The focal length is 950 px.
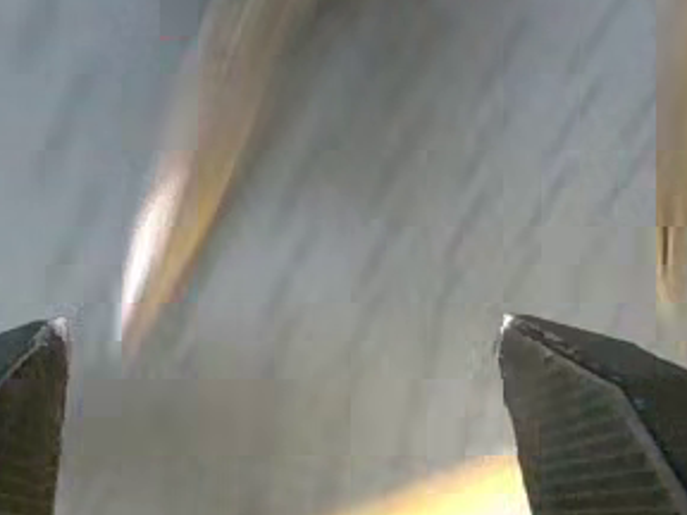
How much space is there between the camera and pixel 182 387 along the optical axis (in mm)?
227

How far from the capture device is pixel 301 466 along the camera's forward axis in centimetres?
27.4

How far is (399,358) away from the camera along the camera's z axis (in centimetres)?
26.7

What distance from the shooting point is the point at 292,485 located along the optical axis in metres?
0.278

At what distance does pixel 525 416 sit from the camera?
0.106 meters

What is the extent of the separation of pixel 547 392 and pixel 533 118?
5.85 inches

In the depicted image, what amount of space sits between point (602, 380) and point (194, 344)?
0.146 metres

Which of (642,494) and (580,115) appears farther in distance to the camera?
(580,115)

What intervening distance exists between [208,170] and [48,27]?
0.154 feet

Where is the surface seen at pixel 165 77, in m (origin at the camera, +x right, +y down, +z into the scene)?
(-0.033, -0.033, 0.171)

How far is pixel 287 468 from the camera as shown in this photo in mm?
271

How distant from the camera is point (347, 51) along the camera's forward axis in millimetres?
192

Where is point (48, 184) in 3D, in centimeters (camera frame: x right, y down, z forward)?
(-5.6, -1.4, 17.2)

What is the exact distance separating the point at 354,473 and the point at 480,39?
5.54 inches

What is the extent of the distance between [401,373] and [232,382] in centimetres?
5.7

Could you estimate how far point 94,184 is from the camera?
0.581 feet

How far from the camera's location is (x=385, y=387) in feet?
0.893

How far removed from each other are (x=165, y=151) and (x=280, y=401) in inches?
3.67

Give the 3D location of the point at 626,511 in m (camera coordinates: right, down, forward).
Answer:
(0.023, 0.021, 0.080)
